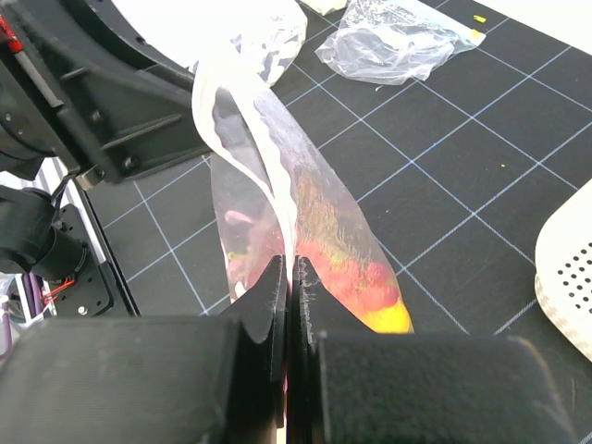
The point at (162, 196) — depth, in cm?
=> 53.4 centimetres
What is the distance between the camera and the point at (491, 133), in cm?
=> 47.1 centimetres
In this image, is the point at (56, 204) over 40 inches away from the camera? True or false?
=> false
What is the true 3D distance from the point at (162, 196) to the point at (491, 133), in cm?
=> 46.5 centimetres
